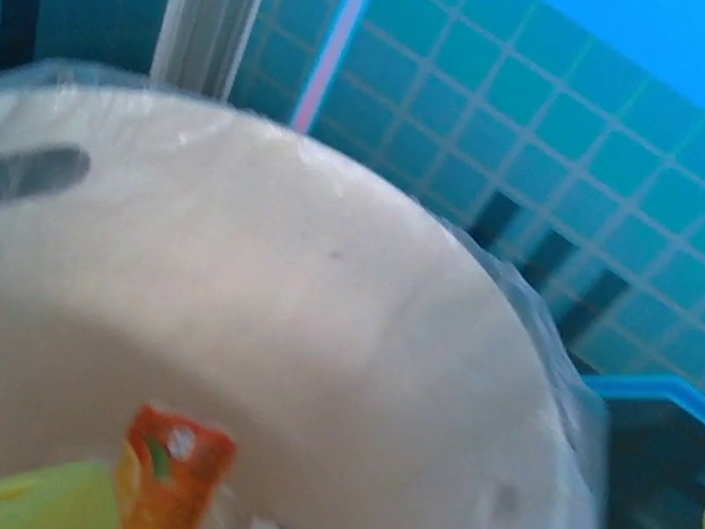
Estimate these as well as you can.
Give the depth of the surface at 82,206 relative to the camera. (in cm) 29.6 centimetres
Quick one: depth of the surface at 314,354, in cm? 36.7 centimetres
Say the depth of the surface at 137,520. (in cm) 32.8 centimetres
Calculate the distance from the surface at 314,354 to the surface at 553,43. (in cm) 22.9 centimetres
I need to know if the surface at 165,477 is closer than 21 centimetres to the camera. no
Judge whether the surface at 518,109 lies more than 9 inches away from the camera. yes
